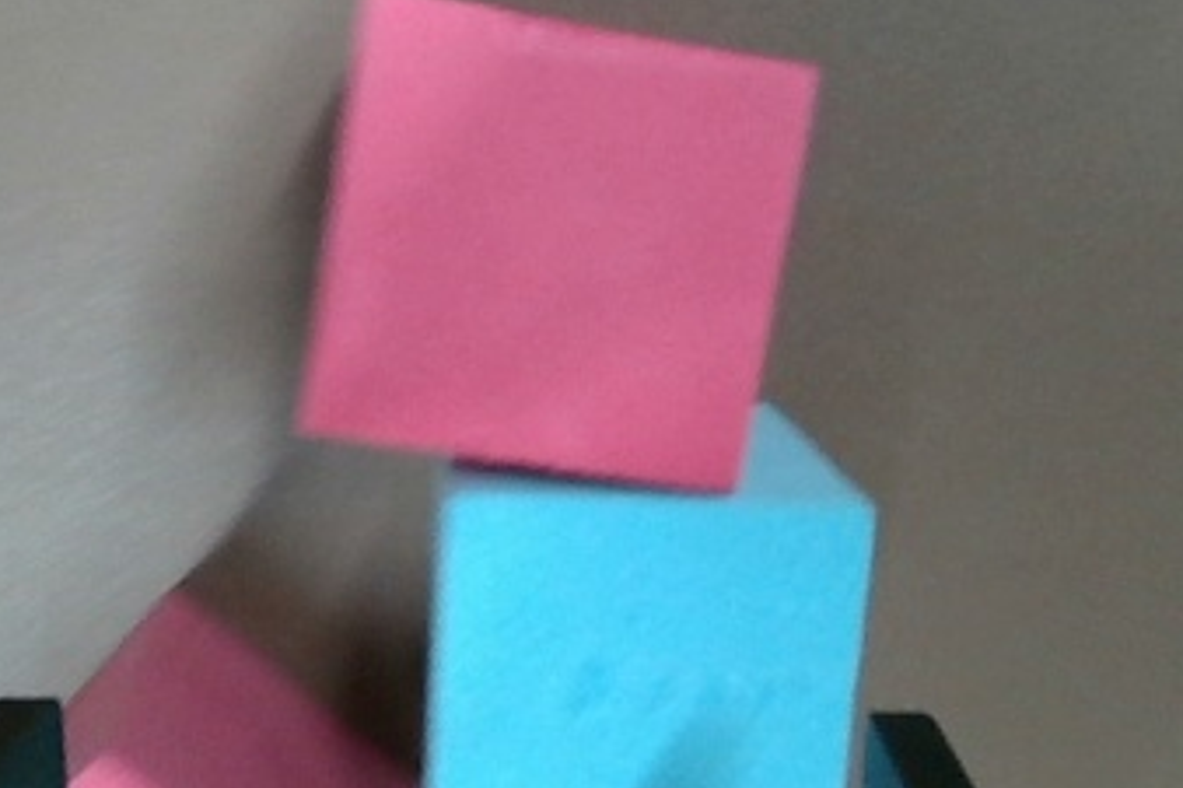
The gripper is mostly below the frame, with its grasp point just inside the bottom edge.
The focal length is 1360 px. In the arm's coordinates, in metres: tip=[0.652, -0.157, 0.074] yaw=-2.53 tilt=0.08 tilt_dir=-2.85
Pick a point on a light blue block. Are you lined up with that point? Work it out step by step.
Light blue block: pixel (645, 649)
Going straight down, the gripper lands at: (462, 716)
Gap right in the image: about 0.025 m
Gap up in the image: about 0.008 m
Image right, in the arm's axes = (cos(yaw), sin(yaw)) = (cos(-2.53), sin(-2.53)) = (-0.819, -0.574)
Image up, in the arm's axes = (-sin(yaw), cos(yaw)) = (0.574, -0.819)
Move = gap right * image right + gap up * image up = 0.025 * (-0.819, -0.574) + 0.008 * (0.574, -0.819) = (-0.016, -0.021) m
New position = tip + move = (0.652, -0.157) + (-0.016, -0.021) = (0.636, -0.178) m
Length of the move = sqrt((-0.016)^2 + (-0.021)^2) = 0.026 m
Lined up (within 0.02 m)? 0.026 >= 0.02, so no
